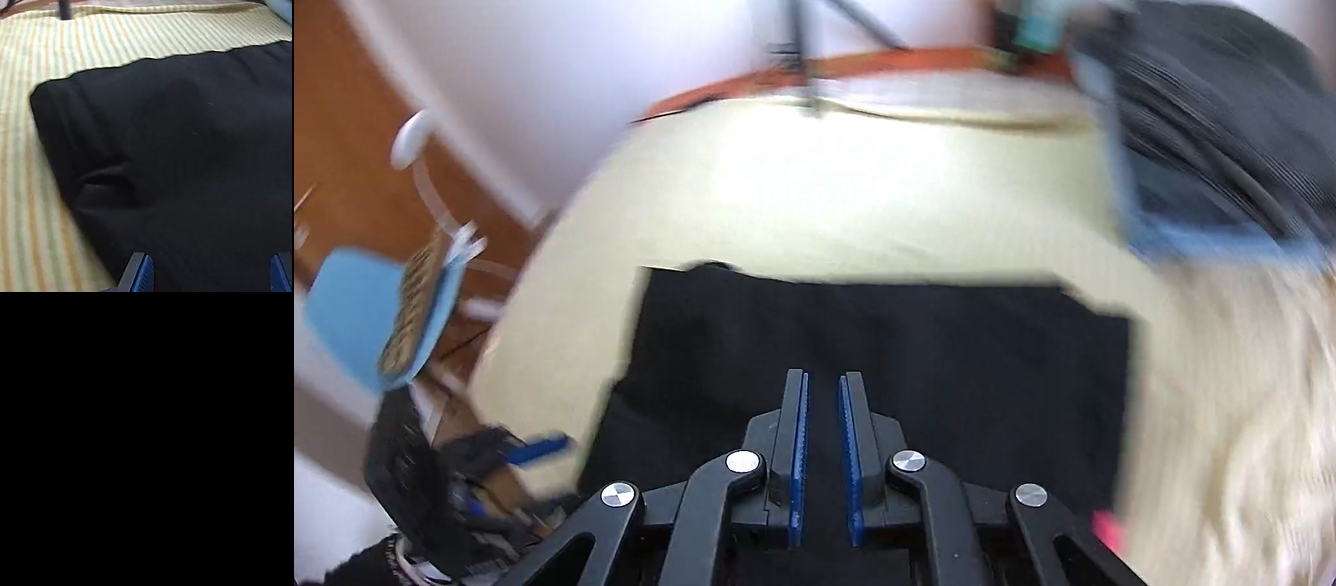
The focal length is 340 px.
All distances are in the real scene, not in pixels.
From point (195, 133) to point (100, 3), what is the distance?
35.3cm

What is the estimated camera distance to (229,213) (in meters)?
0.161

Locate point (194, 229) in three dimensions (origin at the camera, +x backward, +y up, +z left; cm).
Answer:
(-15.6, -3.9, -2.2)

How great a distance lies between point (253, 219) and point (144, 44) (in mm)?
252

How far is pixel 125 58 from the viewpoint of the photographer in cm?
32.8

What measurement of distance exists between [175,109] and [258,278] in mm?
109

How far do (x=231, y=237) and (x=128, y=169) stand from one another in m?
0.063

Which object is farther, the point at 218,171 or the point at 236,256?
the point at 218,171

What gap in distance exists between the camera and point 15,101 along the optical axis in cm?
27.2

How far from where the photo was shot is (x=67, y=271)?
15.7 centimetres

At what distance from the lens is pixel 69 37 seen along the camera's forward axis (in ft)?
1.215

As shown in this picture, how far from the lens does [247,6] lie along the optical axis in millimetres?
464

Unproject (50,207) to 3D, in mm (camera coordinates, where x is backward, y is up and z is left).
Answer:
(-188, -34, 56)

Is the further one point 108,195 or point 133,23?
point 133,23

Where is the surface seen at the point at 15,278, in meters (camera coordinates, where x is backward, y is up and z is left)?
(-0.154, -0.064, 0.069)

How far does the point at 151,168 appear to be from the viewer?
0.179 m

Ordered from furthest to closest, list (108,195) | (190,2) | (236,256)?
(190,2), (108,195), (236,256)

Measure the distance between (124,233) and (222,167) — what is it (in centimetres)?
6.6

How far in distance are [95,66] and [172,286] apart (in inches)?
9.23

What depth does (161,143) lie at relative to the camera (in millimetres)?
188

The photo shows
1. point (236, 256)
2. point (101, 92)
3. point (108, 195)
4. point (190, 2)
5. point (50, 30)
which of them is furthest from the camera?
point (190, 2)

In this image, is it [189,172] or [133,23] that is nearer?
[189,172]

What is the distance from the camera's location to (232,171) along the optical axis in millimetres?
179
